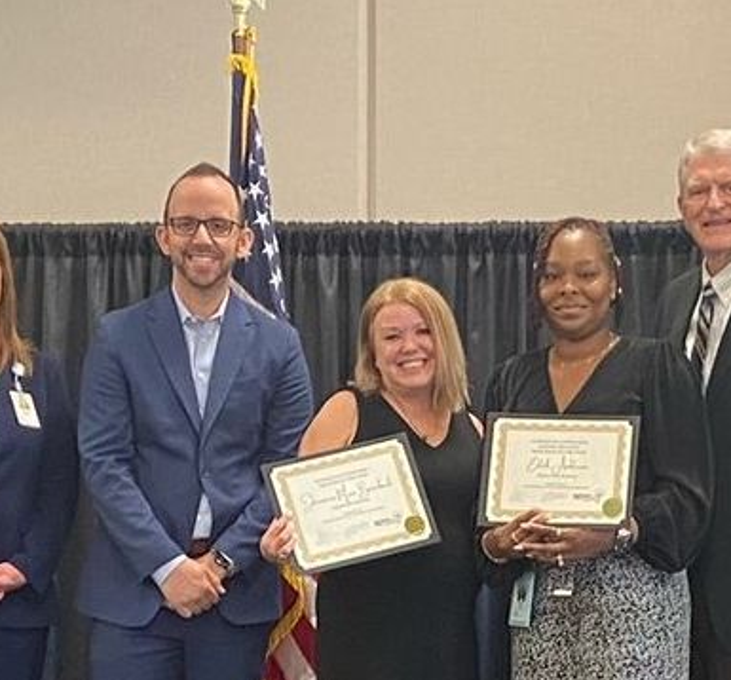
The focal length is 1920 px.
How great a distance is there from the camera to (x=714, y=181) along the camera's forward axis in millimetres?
3912

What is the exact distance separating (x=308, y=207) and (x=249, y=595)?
1.68 metres

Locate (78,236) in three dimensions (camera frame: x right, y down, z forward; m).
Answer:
(-0.73, -0.26, 5.00)

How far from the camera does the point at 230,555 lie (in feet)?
13.3

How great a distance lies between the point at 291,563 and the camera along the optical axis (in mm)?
4274

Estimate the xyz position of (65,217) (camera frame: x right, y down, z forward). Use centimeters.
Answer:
(-85, -35, 556)

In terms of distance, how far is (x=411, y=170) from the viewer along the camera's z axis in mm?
5557

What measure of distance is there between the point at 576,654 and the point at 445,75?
228 cm

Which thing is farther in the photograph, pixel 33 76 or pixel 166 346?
pixel 33 76

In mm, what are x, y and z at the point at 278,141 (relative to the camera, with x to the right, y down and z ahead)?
(-249, -567, 5573)

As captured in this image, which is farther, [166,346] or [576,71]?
[576,71]

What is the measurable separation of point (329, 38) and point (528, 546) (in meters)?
2.35

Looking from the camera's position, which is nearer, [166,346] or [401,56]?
[166,346]

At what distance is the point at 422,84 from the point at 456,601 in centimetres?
211

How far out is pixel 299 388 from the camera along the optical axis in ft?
14.0

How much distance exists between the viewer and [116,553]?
413 centimetres

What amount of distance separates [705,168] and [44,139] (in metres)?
2.32

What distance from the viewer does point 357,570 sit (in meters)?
3.90

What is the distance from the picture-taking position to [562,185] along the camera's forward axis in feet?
18.1

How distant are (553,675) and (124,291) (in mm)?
1765

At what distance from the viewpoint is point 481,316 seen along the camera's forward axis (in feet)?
16.1
